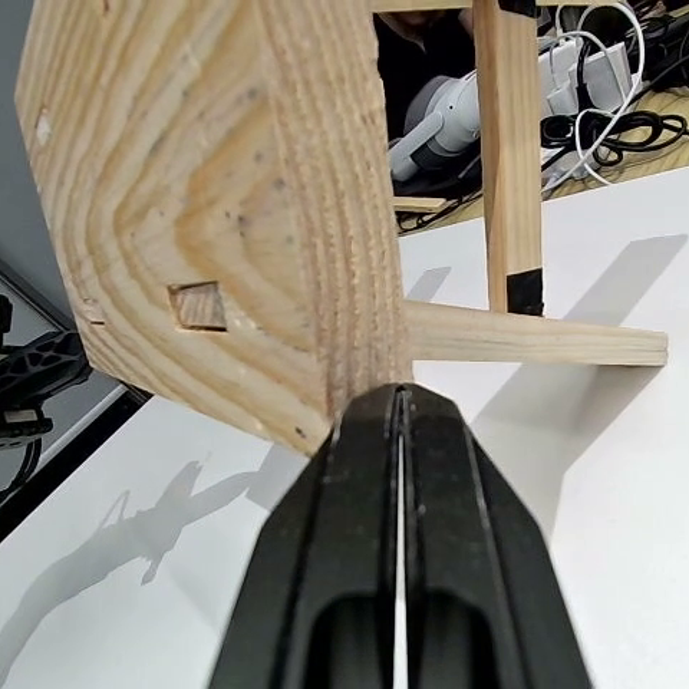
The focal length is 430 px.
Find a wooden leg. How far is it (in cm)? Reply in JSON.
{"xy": [504, 32], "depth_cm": 16.8}
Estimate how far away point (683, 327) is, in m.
0.255
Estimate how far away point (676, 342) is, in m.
0.249
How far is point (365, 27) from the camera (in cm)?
9.9
